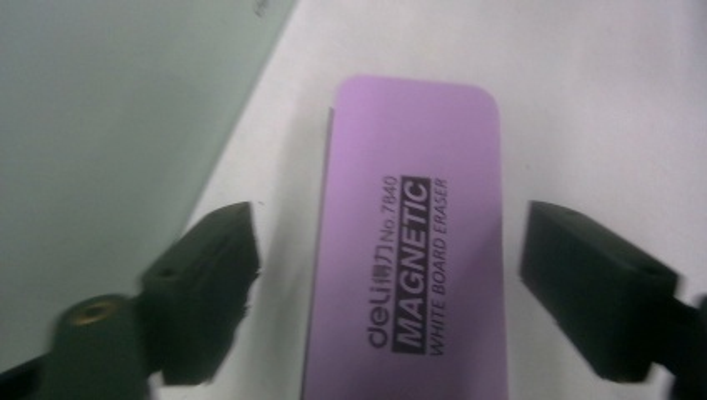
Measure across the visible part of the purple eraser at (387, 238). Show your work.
Actual size ≈ 5.0 cm
Edges: (320, 238), (501, 238)
Size in the image = 501 - 320 = 181 px
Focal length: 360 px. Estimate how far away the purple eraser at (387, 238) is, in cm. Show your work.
Distance = focal length · actual size / size in the image = 360 · 5.0 / 181 = 9.9 cm
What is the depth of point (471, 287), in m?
0.096
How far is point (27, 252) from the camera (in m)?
0.083
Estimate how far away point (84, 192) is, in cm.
9.1
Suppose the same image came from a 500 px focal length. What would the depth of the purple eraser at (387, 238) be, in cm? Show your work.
Distance = focal length · actual size / size in the image = 500 · 5.0 / 181 = 13.8 cm
